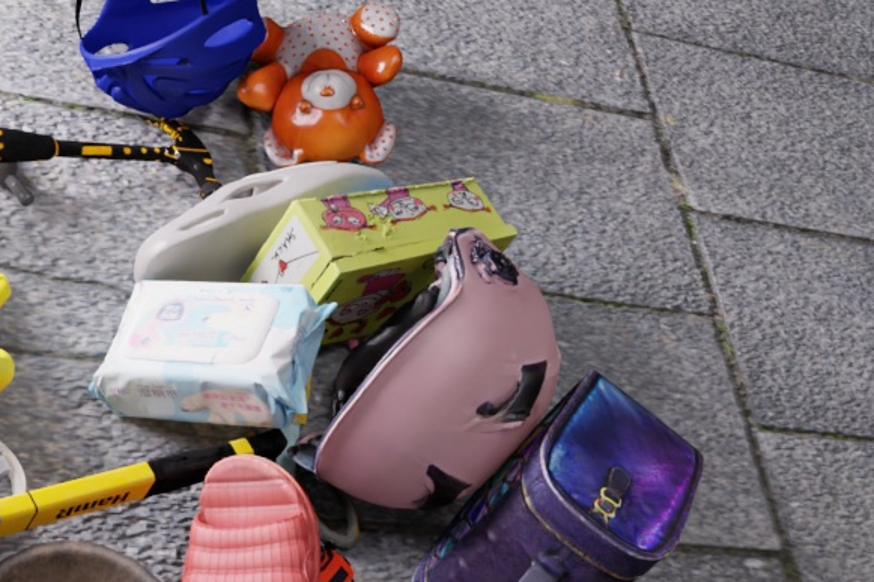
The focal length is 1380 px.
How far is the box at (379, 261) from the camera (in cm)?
119.9
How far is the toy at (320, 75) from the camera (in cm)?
132.0
